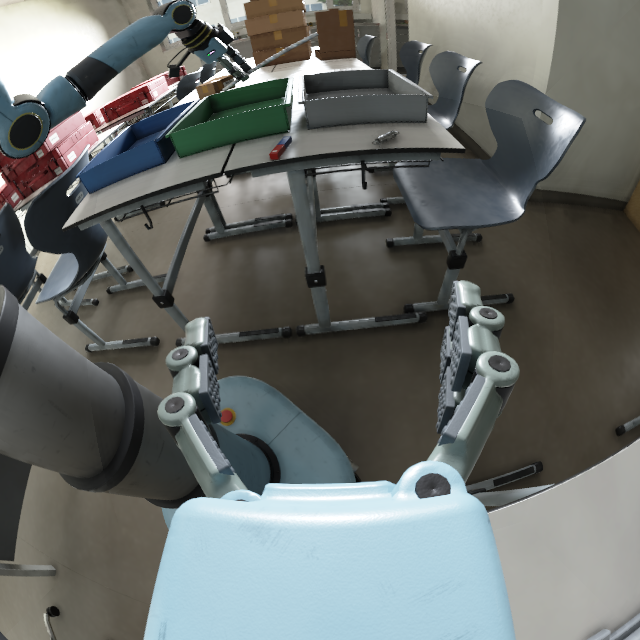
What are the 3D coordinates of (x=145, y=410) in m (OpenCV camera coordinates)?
(-0.175, 0.091, 0.254)

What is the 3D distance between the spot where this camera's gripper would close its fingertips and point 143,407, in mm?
223

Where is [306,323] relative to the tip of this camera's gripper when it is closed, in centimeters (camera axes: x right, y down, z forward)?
(-5.6, 1.1, 98.8)

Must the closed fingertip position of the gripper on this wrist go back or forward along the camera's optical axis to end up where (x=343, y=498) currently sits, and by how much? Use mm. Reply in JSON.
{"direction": "back", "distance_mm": 92}

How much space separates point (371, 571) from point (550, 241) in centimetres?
178.6

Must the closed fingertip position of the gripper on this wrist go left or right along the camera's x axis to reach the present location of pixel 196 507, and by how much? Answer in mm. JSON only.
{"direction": "left", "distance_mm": 30}

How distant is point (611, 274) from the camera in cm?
107.4

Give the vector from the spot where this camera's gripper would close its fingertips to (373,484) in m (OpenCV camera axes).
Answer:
(0.007, 0.032, -0.089)

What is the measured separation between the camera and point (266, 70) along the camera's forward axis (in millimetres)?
1312

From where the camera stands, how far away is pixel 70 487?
2.679 feet

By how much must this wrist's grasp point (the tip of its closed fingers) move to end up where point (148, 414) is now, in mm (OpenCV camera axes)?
(-178, 93, 111)

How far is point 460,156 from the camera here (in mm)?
1761

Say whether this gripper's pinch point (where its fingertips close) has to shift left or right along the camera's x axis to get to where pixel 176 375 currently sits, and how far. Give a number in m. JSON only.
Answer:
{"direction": "left", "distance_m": 0.064}

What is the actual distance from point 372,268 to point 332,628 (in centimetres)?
126.8

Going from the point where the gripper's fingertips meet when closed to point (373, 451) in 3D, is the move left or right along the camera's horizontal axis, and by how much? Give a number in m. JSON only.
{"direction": "right", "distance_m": 0.160}

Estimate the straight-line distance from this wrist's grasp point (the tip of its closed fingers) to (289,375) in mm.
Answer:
906

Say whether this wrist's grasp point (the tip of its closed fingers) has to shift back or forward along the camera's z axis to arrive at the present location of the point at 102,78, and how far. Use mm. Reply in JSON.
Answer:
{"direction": "forward", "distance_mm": 123}

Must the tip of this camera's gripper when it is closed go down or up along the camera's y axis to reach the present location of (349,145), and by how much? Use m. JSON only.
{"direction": "up", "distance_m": 0.352}

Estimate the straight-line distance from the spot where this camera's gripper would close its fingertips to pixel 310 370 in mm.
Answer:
898

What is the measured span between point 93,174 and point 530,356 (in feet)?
5.153
